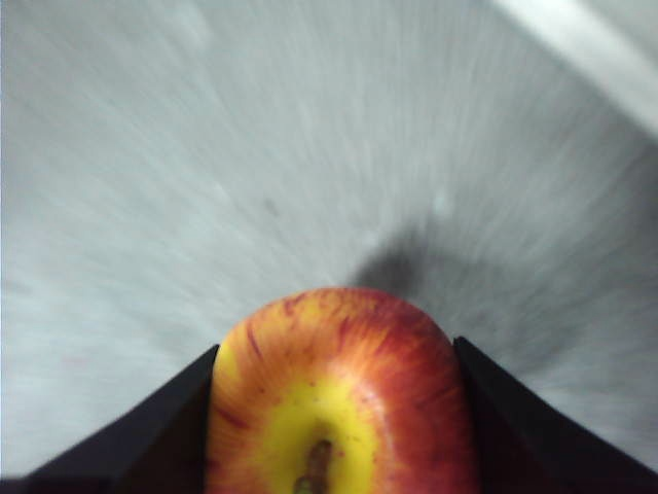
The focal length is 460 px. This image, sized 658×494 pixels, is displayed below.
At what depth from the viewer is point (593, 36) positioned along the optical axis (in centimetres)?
17.0

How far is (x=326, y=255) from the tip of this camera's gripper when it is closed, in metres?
0.070

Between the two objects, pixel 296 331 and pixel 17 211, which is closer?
pixel 296 331

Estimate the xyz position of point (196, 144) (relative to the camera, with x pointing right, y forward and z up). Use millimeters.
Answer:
(-59, 195, 43)

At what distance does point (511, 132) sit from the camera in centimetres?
17.6

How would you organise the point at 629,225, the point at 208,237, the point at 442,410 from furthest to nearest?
the point at 208,237 → the point at 629,225 → the point at 442,410

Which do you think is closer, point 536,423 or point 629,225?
point 536,423

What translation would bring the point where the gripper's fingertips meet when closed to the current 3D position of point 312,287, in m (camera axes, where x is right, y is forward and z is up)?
(-0.011, 0.066, 0.012)

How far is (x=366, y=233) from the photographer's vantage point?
0.185m

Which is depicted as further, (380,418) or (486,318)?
(486,318)

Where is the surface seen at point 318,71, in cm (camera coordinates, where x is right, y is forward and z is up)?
(-0.8, 18.7, 7.0)

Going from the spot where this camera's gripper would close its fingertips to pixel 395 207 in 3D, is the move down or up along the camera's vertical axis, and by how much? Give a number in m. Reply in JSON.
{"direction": "up", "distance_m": 0.045}

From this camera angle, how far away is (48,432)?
8.18 inches

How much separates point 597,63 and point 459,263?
8.8 cm

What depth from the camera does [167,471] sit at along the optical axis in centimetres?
8.0

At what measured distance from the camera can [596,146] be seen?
0.171 m

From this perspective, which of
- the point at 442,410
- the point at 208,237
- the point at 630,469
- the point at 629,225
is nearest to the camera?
the point at 630,469

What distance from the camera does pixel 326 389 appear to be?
89mm

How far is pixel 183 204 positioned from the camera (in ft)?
0.646

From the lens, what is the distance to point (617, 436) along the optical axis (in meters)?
0.172

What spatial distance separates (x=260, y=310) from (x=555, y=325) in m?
0.123

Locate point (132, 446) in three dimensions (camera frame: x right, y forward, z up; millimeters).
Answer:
(-33, 75, -32)

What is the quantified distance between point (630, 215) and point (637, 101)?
0.135ft

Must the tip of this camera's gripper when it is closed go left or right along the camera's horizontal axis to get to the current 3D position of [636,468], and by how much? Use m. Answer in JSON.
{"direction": "right", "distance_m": 0.043}

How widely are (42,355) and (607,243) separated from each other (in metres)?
0.239

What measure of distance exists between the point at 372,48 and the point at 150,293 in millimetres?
137

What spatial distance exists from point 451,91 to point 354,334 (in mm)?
121
